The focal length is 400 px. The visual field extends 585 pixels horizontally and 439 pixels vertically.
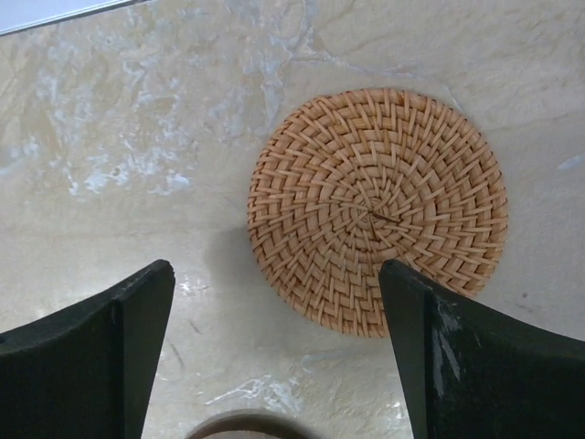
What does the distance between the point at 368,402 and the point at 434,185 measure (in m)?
0.093

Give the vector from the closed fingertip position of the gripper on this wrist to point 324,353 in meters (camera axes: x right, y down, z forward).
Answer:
(0.019, 0.038, 0.017)

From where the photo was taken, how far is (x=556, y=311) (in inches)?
6.03

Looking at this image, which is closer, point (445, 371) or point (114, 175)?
point (445, 371)

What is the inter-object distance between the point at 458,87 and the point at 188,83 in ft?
0.357

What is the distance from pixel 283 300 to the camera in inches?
6.53

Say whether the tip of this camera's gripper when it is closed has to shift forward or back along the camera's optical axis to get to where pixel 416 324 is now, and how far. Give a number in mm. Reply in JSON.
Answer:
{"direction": "back", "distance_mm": 37}

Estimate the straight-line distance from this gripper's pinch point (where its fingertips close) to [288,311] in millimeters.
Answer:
28

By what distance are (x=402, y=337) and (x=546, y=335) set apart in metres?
0.052

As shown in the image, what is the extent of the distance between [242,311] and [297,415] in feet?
0.166

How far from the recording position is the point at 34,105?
7.02 inches

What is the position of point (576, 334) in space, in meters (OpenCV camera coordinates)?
(0.108, 0.044, 0.153)

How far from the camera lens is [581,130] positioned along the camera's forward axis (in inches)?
5.87

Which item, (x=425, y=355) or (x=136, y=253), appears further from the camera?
(x=136, y=253)

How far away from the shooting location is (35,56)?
17.7cm

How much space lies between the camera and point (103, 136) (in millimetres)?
174

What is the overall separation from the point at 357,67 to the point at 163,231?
10.7 centimetres

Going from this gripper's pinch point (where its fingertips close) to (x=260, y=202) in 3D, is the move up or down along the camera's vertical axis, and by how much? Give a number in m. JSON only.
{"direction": "up", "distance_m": 0.025}

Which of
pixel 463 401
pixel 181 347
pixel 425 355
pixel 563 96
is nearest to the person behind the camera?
pixel 463 401

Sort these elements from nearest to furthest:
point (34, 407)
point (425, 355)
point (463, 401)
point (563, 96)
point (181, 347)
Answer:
point (34, 407) → point (463, 401) → point (425, 355) → point (563, 96) → point (181, 347)

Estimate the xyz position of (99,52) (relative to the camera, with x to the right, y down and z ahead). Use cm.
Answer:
(-8.6, -7.4, 17.3)

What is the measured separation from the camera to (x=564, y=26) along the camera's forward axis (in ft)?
0.486

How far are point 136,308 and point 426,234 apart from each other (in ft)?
0.356

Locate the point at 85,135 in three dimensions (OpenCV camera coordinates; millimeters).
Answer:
(-93, -38, 176)

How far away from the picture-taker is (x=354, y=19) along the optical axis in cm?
15.8

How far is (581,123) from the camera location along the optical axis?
149 millimetres
